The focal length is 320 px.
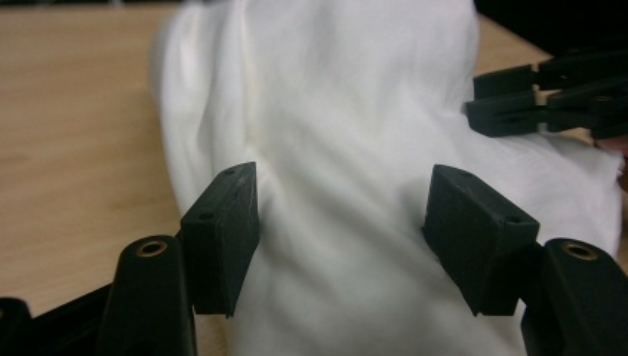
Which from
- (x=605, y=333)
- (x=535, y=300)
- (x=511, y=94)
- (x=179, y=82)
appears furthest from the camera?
(x=511, y=94)

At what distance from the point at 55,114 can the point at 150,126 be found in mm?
61

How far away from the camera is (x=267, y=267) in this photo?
118 mm

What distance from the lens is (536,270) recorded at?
6.6cm

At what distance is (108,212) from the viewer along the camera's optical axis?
0.551 ft

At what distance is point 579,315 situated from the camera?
5.0 cm

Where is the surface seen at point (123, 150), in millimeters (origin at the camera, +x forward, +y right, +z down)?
(197, -117, -17)

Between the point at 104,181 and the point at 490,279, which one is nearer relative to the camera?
the point at 490,279

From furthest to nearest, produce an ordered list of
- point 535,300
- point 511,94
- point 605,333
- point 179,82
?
1. point 511,94
2. point 179,82
3. point 535,300
4. point 605,333

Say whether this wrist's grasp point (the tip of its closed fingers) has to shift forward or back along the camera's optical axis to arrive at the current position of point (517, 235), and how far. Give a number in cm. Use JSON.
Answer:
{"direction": "back", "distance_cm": 4.4}

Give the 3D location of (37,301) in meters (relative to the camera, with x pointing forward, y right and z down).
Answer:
(0.135, -0.117, 0.053)

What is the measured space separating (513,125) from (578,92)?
3.6cm

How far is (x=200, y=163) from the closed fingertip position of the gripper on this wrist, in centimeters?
7.5

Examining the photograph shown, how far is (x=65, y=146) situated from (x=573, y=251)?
24.2 centimetres

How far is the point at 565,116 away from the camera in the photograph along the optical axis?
0.188 m

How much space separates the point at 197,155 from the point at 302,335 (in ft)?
0.312

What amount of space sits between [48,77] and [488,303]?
11.85 inches

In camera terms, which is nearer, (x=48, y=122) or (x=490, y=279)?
(x=490, y=279)

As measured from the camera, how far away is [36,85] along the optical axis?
226 millimetres

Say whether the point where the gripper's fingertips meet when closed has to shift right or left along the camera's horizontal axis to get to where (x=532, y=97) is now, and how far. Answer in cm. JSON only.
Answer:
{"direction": "right", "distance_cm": 12.5}

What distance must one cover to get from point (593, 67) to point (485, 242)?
20.3cm

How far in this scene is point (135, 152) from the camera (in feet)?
0.651

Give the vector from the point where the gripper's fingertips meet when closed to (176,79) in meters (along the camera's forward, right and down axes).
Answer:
(0.050, -0.080, -0.057)

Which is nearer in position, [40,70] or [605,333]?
[605,333]

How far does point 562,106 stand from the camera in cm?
18.8

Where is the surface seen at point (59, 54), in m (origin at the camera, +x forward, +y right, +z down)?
(0.254, -0.202, -0.099)

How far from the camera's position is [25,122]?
0.201 metres
